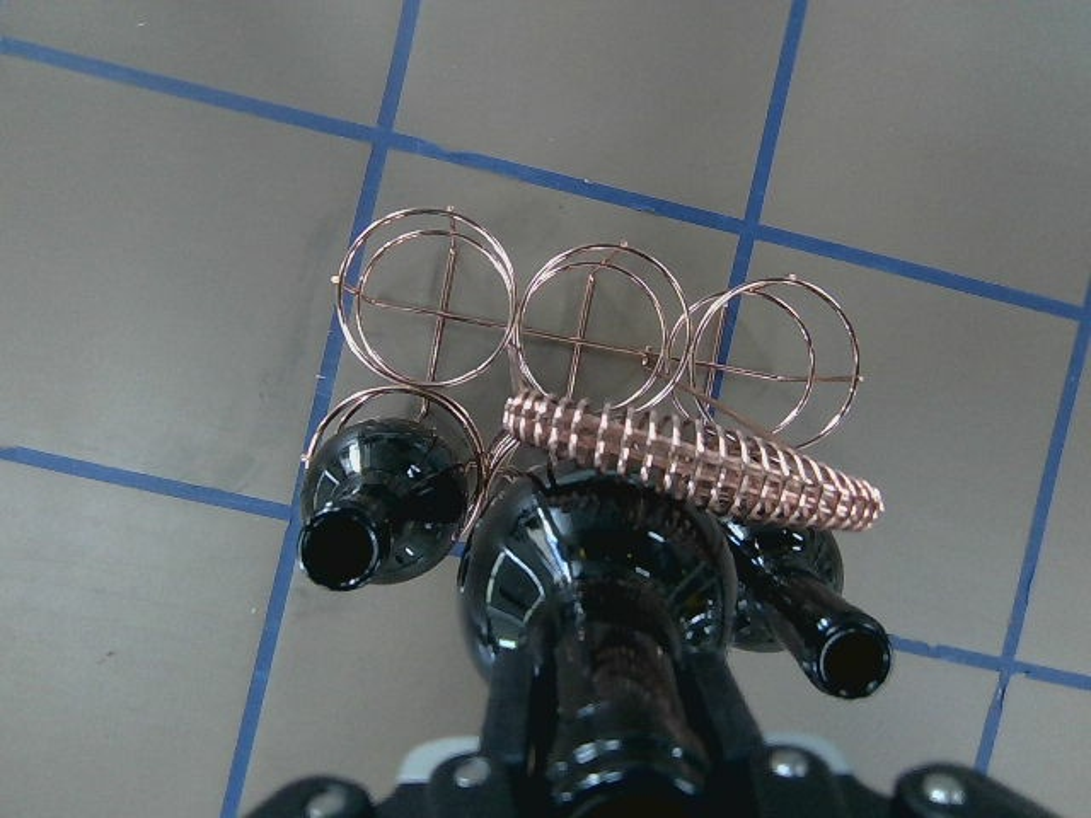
Does the bottle at column 384, row 484 fit in 3 cm of space side to side? True or false?
false
What's the camera depth reading for the bottle at column 384, row 484 (centimeters)?
29.1
